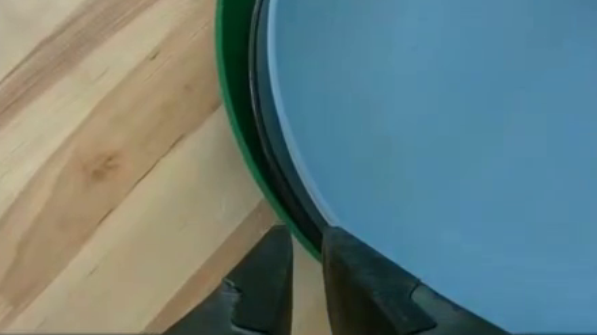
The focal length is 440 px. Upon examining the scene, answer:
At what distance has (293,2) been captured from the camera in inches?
6.14

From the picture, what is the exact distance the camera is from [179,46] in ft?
0.67

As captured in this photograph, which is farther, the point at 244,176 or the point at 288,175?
the point at 244,176

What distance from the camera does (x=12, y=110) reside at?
7.69 inches

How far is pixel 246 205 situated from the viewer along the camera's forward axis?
0.19 m

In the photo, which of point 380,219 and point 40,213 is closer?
point 380,219

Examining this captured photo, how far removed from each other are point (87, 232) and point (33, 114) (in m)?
0.06

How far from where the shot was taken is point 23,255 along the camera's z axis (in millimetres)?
184

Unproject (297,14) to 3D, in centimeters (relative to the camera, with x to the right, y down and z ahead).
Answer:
(0.0, -5.5, 15.7)

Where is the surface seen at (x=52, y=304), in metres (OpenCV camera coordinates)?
(-0.106, 0.059, 0.181)

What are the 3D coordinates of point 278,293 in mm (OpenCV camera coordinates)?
(-3, 20, 70)

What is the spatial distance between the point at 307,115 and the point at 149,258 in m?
0.10

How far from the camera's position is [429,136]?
0.547ft

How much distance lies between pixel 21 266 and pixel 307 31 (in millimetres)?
157

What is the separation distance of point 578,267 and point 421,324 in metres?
0.12

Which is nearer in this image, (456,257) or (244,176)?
(456,257)

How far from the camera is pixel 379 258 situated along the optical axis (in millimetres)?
87

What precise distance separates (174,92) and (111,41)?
0.04m

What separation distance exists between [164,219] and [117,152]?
0.04 meters

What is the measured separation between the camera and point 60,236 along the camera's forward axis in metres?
0.19

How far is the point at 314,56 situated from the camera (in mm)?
158
